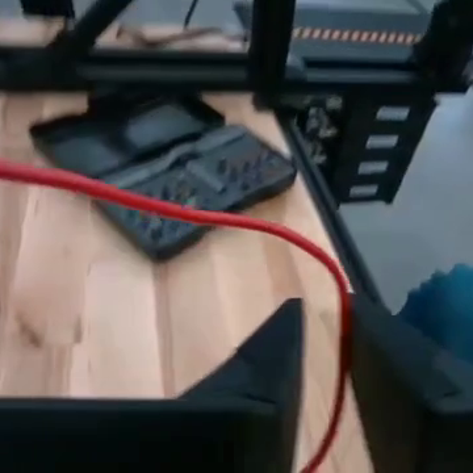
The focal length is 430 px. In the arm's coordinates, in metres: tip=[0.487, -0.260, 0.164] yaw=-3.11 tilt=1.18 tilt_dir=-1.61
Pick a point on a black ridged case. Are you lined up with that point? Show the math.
Black ridged case: at (170, 163)
Where the gripper would land if it went straight down: below the picture
Gap right in the picture ~ -0.093 m
Gap up in the picture ~ 0.235 m
Picture right, in the arm's axes = (cos(yaw), sin(yaw)) = (cos(-3.11), sin(-3.11)) = (-1.000, -0.032)
Picture up, in the arm's axes = (-sin(yaw), cos(yaw)) = (0.032, -1.000)
Move = gap right * picture right + gap up * picture up = -0.093 * (-1.000, -0.032) + 0.235 * (0.032, -1.000) = (0.101, -0.232) m
New position = tip + move = (0.487, -0.260) + (0.101, -0.232) = (0.588, -0.492) m
Length of the move = sqrt(0.101**2 + (-0.232)**2) = 0.253 m
Lined up (within 0.02 m)? 0.253 >= 0.02, so no
